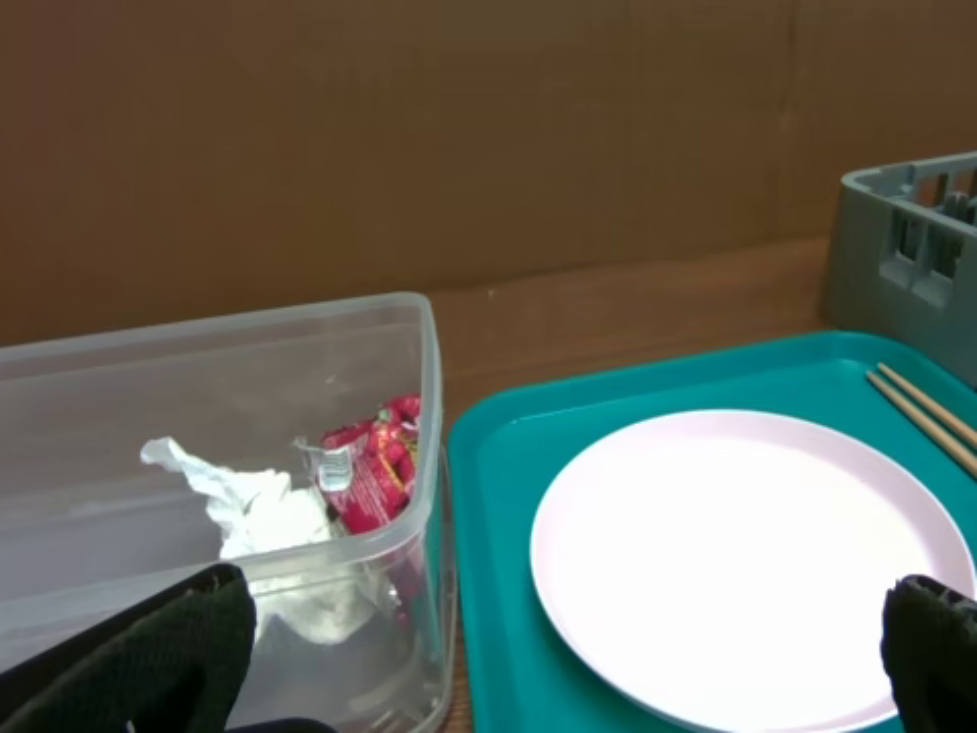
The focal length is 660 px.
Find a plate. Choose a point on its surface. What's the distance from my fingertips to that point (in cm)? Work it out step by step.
Where the fingertips would meet: pixel (565, 602), depth ≈ 9.5 cm
Plate: pixel (735, 528), depth ≈ 31.4 cm
Forward = object depth - fingertip depth = 31.4 - 9.5 = 21.9 cm
Right of the fingertips ≈ 7.9 cm
Down from the fingertips ≈ 4.2 cm
Straight-line distance = √(forward² + right² + down²) = √(21.9² + 7.9² + 4.2²) = 23.7 cm
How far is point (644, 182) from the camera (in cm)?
59.6
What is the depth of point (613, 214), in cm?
60.5
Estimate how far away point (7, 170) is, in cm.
50.9
